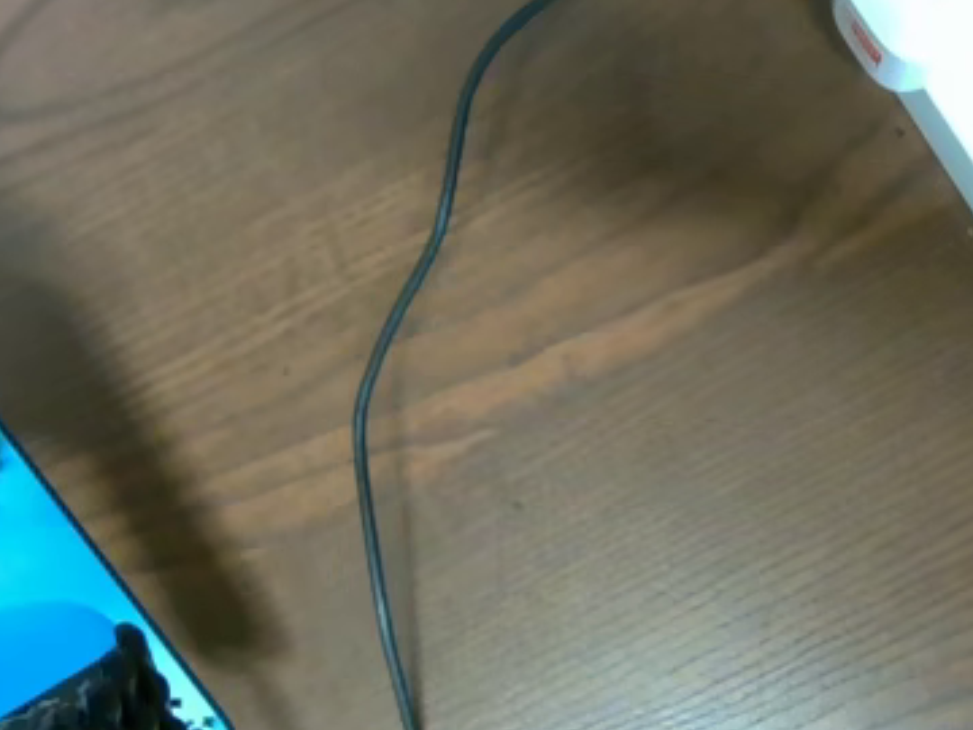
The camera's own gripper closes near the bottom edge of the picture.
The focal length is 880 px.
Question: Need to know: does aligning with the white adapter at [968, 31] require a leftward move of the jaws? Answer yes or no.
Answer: No.

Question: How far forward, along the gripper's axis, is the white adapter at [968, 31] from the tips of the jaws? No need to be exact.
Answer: 24 cm ahead.

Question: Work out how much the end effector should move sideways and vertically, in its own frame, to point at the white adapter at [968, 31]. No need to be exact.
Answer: Go 13 cm to the right and 6 cm up.

